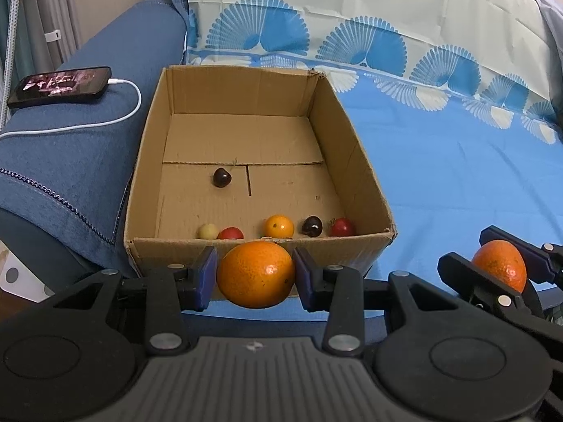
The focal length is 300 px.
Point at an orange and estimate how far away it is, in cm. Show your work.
Location: (256, 272)
Edge pixels: (255, 240), (255, 308)
Size in the image = 308 - 240 = 68 px
True size: about 3.1 cm
Depth = focal length * true size / size in the image = 300 * 3.1 / 68 = 13.7 cm
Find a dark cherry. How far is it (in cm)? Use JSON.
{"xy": [313, 226], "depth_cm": 38.3}
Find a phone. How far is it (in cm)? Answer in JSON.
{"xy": [82, 85], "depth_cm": 34.6}
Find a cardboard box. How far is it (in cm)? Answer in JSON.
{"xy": [279, 129], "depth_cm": 53.9}
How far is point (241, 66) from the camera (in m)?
0.49
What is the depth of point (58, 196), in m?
0.27
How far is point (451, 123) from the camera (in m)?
0.66
